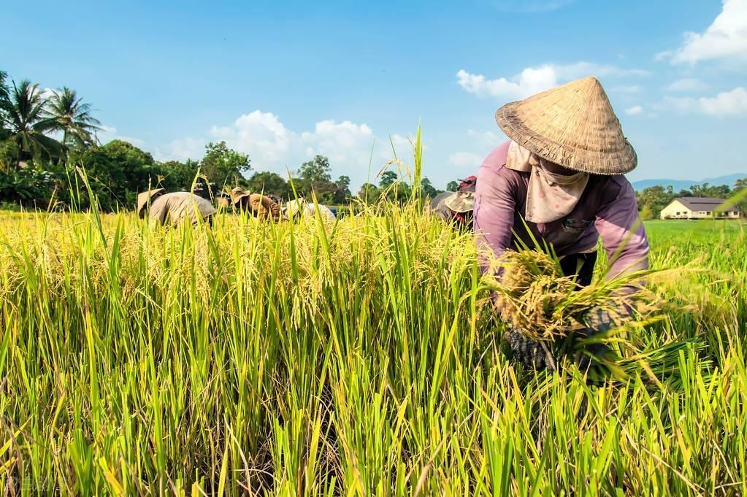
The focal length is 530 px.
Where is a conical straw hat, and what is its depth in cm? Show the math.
Location: (570, 128)
Opposite edges: (501, 106), (634, 150)
Span in pixels = √((634 - 501)² + (150 - 106)²) = 140 px
True span ≈ 42.3 cm
Distance = focal length × true span / span in pixels = 530 × 42.3 / 140 = 160.1 cm
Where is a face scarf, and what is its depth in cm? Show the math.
Location: (546, 187)
Opposite edges: (509, 145), (570, 211)
Span in pixels = √((570 - 509)² + (211 - 145)²) = 90 px
True span ≈ 29.2 cm
Distance = focal length × true span / span in pixels = 530 × 29.2 / 90 = 172.0 cm
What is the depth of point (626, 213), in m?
1.73
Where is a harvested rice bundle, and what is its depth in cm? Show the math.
Location: (578, 317)
Opposite edges: (490, 284), (697, 349)
Span in pixels = √((697 - 490)² + (349 - 284)²) = 217 px
True span ≈ 52.7 cm
Distance = focal length × true span / span in pixels = 530 × 52.7 / 217 = 128.7 cm
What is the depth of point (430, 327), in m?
1.33
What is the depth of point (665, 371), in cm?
143.8
